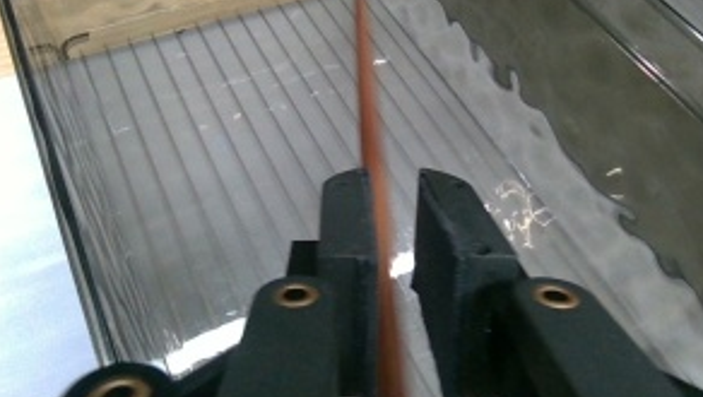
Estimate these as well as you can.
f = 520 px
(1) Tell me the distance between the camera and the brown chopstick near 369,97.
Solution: Close to 22.6 cm.
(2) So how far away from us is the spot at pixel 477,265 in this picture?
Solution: Close to 7.6 cm.
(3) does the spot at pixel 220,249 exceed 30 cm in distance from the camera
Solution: No
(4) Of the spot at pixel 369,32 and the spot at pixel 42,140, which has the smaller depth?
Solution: The spot at pixel 42,140, I think.
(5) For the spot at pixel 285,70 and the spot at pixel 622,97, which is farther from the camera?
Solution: Probably the spot at pixel 285,70.
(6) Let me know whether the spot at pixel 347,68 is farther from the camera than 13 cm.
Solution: Yes
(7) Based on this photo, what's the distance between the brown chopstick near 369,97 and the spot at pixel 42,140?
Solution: Straight line: 13.9 cm.
